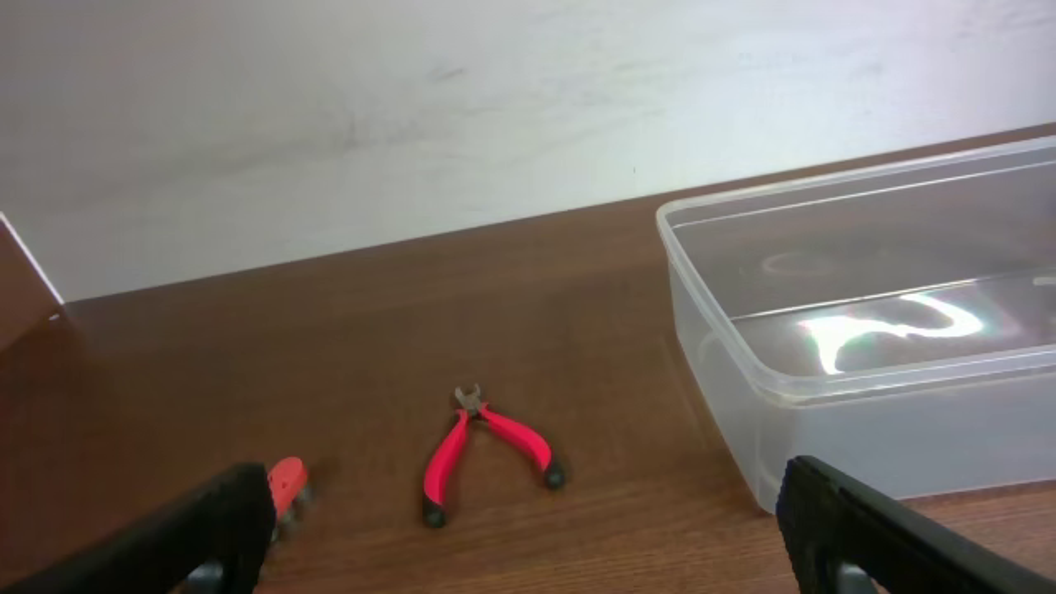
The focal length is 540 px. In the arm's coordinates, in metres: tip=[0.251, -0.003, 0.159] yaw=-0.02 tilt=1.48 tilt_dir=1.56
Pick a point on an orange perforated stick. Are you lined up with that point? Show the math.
Orange perforated stick: at (287, 484)
Spot straight below the gripper: below the image
Offset right in the image ≈ -0.166 m
Offset up in the image ≈ 0.146 m
Image right, in the arm's axes = (cos(yaw), sin(yaw)) = (cos(-0.02), sin(-0.02)) = (1.000, -0.020)
Image up, in the arm's axes = (-sin(yaw), cos(yaw)) = (0.020, 1.000)
Move = offset right · image right + offset up · image up = -0.166 · (1.000, -0.020) + 0.146 · (0.020, 1.000) = (-0.163, 0.149) m
Goal = tip + move = (0.251, -0.003) + (-0.163, 0.149) = (0.088, 0.146) m
Distance to move = √((-0.163)² + 0.149²) = 0.221 m
Lined up (within 0.02 m)? 0.221 ≥ 0.02, so no
